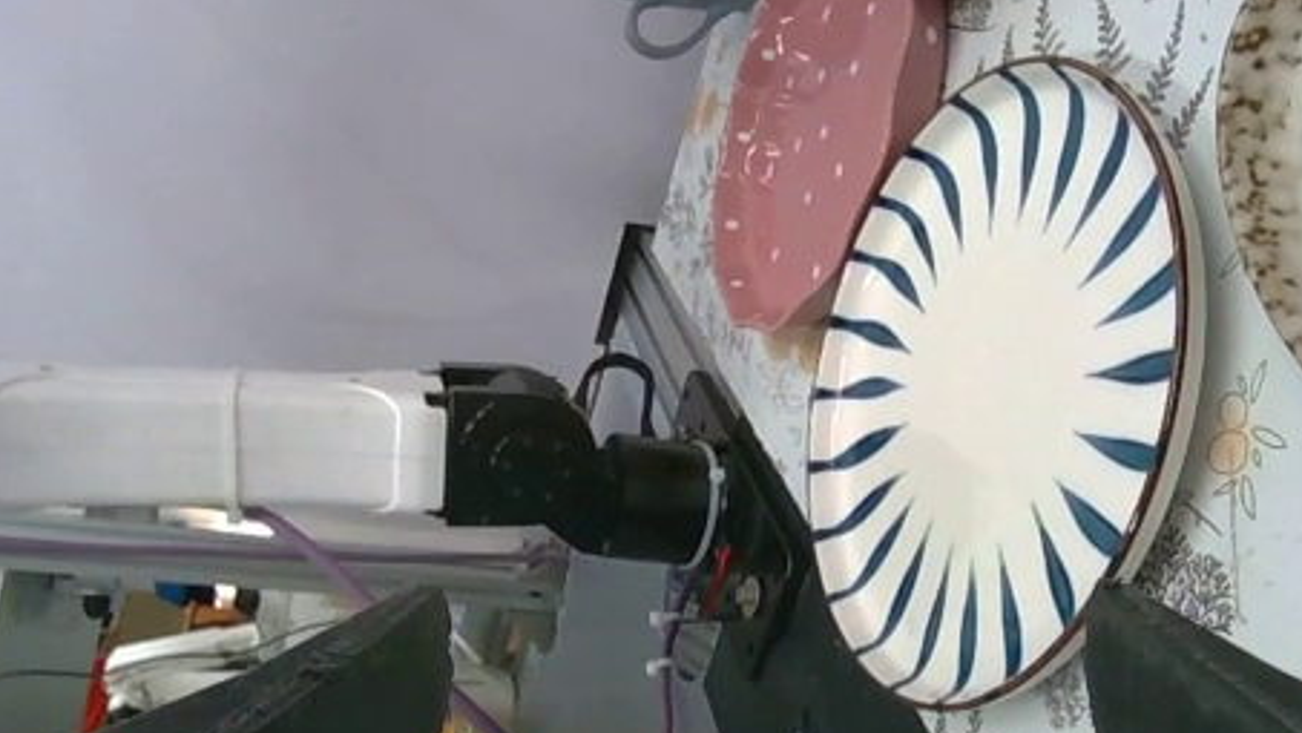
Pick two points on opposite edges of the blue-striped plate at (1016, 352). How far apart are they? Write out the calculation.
True size ≈ 19.4 cm
Edges: (933, 704), (1080, 65)
Size in the image = √((1080 - 933)² + (704 - 65)²) = 656 px
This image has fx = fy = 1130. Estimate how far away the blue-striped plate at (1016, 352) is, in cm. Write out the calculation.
Depth = focal length × true size / size in the image = 1130 × 19.4 / 656 = 33.4 cm
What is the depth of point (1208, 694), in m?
0.105
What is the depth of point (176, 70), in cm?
67.7
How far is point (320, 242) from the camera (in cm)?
75.4
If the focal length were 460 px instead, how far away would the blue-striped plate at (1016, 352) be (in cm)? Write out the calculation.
Depth = focal length × true size / size in the image = 460 × 19.4 / 656 = 13.6 cm
